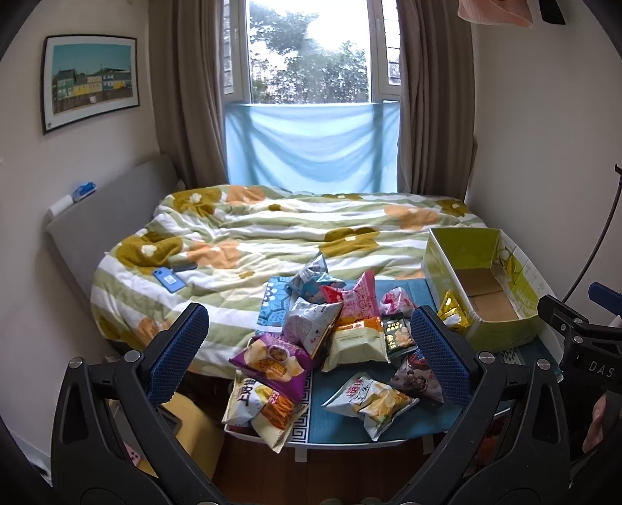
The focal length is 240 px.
blue phone position in the image: x=168, y=280
camera range gap point x=272, y=152 over point x=209, y=59: 52 centimeters
flowered quilt (x, y): x=292, y=237
point x=173, y=89 → point x=444, y=208 length: 184 centimeters
blue cloth (x, y): x=439, y=418
